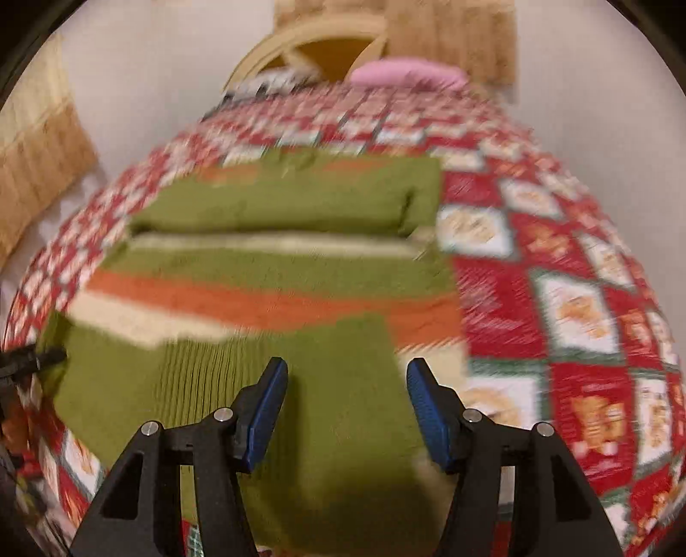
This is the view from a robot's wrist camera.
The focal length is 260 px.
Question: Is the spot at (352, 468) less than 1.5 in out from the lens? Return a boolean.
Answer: False

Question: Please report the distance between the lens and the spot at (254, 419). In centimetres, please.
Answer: 7.0 cm.

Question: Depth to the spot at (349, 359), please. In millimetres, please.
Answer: 128 mm.

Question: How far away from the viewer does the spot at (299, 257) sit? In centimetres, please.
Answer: 20.4 cm.

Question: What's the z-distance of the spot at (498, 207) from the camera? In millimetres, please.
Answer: 246 mm.

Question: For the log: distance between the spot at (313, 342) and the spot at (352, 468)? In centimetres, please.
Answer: 6.8 cm.

